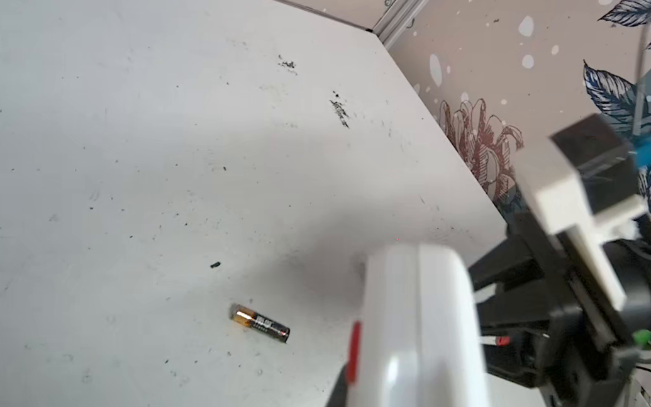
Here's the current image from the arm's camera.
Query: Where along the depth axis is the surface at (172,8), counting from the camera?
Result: ~49.2 cm
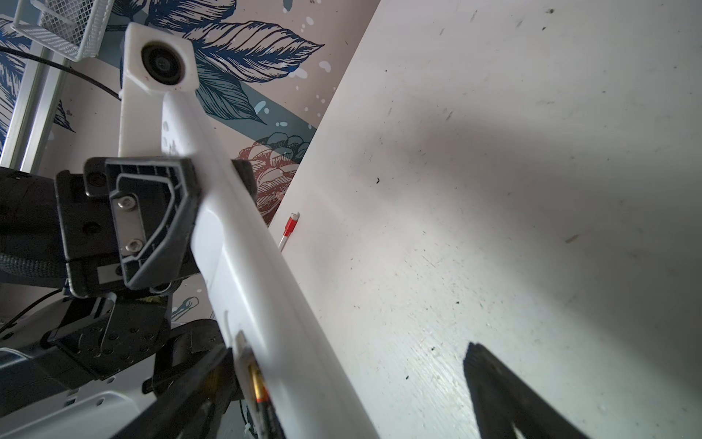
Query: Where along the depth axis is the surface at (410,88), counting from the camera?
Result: ~32.5 cm
